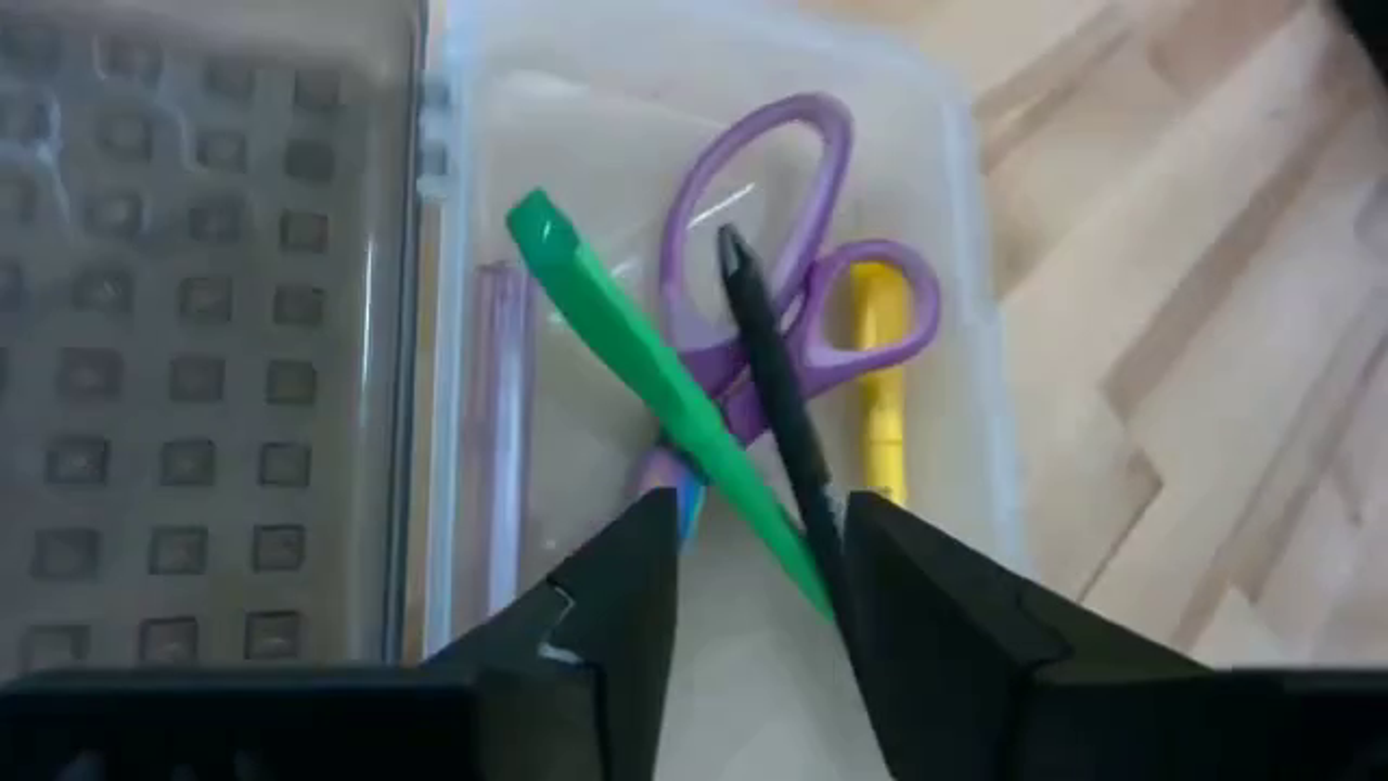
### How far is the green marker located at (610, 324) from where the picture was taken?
Approximately 5.7in

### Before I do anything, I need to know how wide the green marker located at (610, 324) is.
Approximately 0.5in

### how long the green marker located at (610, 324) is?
Approximately 4.3in

